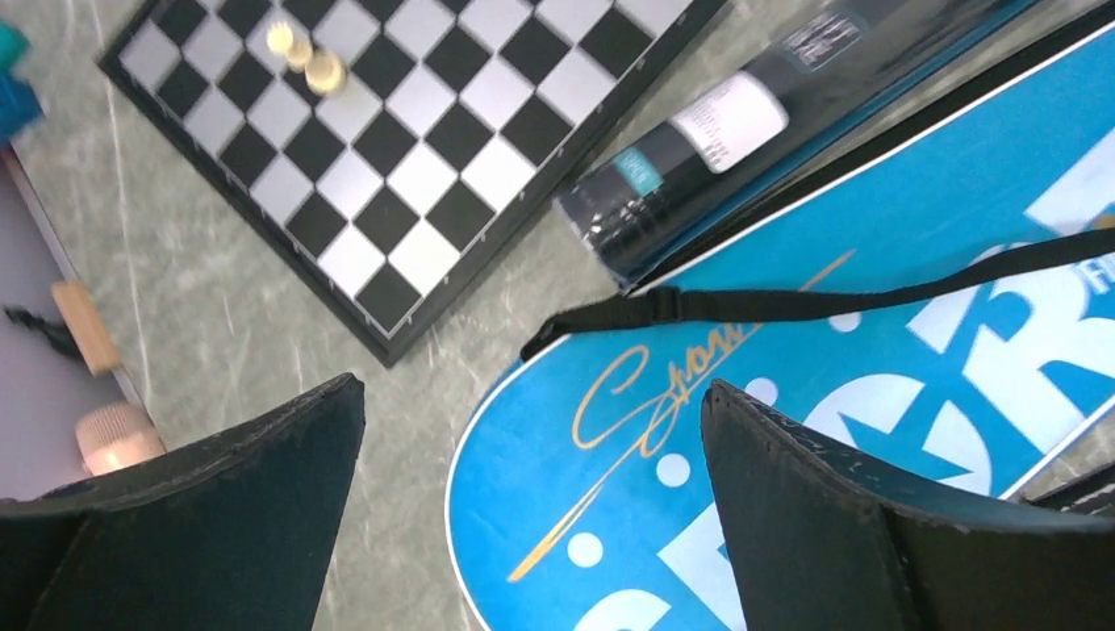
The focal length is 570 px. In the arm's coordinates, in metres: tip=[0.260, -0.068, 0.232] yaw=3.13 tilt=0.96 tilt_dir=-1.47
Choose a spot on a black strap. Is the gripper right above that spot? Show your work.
Black strap: at (667, 305)
Where the gripper would land: (599, 367)
Error right in the picture ≈ 0.040 m
Error up in the picture ≈ 0.036 m
Picture right, in the arm's axes = (cos(yaw), sin(yaw)) = (cos(3.13), sin(3.13)) = (-1.000, 0.012)
Picture up, in the arm's axes = (-sin(yaw), cos(yaw)) = (-0.012, -1.000)
Move = error right × picture right + error up × picture up = 0.040 × (-1.000, 0.012) + 0.036 × (-0.012, -1.000) = (-0.040, -0.036) m
Target = tip + move = (0.260, -0.068) + (-0.040, -0.036) = (0.220, -0.104) m
Length of the move = √((-0.040)² + (-0.036)²) = 0.054 m
Lined up (within 0.02 m)? 0.054 ≥ 0.02, so no
